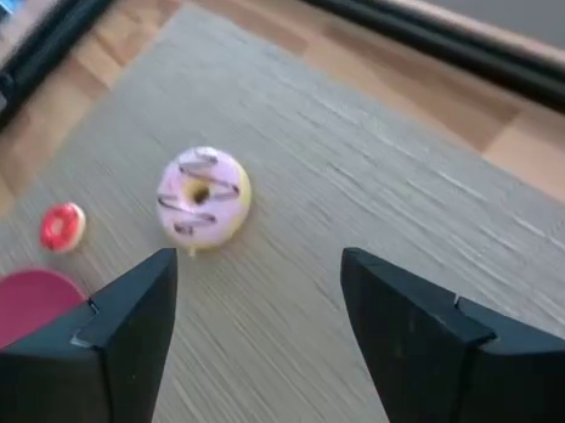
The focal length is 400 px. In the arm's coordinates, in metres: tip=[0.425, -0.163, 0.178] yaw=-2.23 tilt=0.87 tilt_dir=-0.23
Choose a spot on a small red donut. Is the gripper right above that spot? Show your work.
Small red donut: pixel (62, 226)
Going straight down, the gripper lands at: (367, 330)
Offset right in the image ≈ -0.262 m
Offset up in the image ≈ 0.102 m
Image right, in the arm's axes = (cos(yaw), sin(yaw)) = (cos(-2.23), sin(-2.23)) = (-0.612, -0.790)
Image up, in the arm's axes = (-sin(yaw), cos(yaw)) = (0.790, -0.612)
Move = offset right * image right + offset up * image up = -0.262 * (-0.612, -0.790) + 0.102 * (0.790, -0.612) = (0.241, 0.145) m
Target = tip + move = (0.425, -0.163) + (0.241, 0.145) = (0.666, -0.018) m
Length of the move = sqrt(0.241^2 + 0.145^2) = 0.281 m
Lined up (within 0.02 m)? 0.281 >= 0.02, so no
